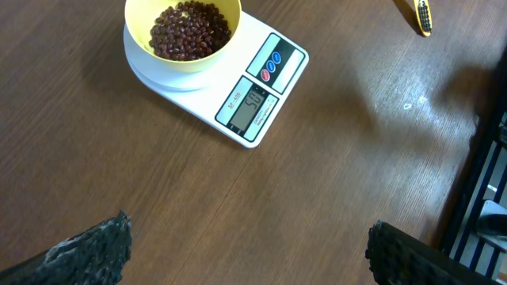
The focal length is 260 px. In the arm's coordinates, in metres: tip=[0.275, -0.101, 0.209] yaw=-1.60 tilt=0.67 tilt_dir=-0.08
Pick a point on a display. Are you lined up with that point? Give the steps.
Display: at (254, 99)
Where the gripper would land if lowered vertically: (246, 210)
Offset right in the image ~ 0.009 m
Offset up in the image ~ 0.134 m
Image right, in the arm's axes = (cos(yaw), sin(yaw)) = (cos(-1.60), sin(-1.60)) = (-0.029, -1.000)
Image up, in the arm's axes = (-sin(yaw), cos(yaw)) = (1.000, -0.029)
Move = offset right * image right + offset up * image up = 0.009 * (-0.029, -1.000) + 0.134 * (1.000, -0.029) = (0.134, -0.013) m
New position = tip + move = (0.275, -0.101) + (0.134, -0.013) = (0.409, -0.114) m
Distance to move = sqrt(0.134**2 + (-0.013)**2) = 0.135 m
Lined up (within 0.02 m)? 0.135 >= 0.02, so no
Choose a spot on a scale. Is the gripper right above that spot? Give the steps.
Scale: at (233, 94)
Where the gripper would land if lowered vertically: (246, 210)
Offset right in the image ~ -0.018 m
Offset up in the image ~ 0.139 m
Image right, in the arm's axes = (cos(yaw), sin(yaw)) = (cos(-1.60), sin(-1.60)) = (-0.029, -1.000)
Image up, in the arm's axes = (-sin(yaw), cos(yaw)) = (1.000, -0.029)
Move = offset right * image right + offset up * image up = -0.018 * (-0.029, -1.000) + 0.139 * (1.000, -0.029) = (0.140, 0.014) m
New position = tip + move = (0.275, -0.101) + (0.140, 0.014) = (0.415, -0.087) m
Distance to move = sqrt(0.140**2 + 0.014**2) = 0.141 m
Lined up (within 0.02 m)? 0.141 >= 0.02, so no
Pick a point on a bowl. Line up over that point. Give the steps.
Bowl: at (143, 13)
Where the gripper would land if lowered vertically: (246, 210)
Offset right in the image ~ -0.117 m
Offset up in the image ~ 0.214 m
Image right, in the arm's axes = (cos(yaw), sin(yaw)) = (cos(-1.60), sin(-1.60)) = (-0.029, -1.000)
Image up, in the arm's axes = (-sin(yaw), cos(yaw)) = (1.000, -0.029)
Move = offset right * image right + offset up * image up = -0.117 * (-0.029, -1.000) + 0.214 * (1.000, -0.029) = (0.217, 0.111) m
New position = tip + move = (0.275, -0.101) + (0.217, 0.111) = (0.492, 0.010) m
Distance to move = sqrt(0.217**2 + 0.111**2) = 0.244 m
Lined up already (within 0.02 m)? 0.244 >= 0.02, so no
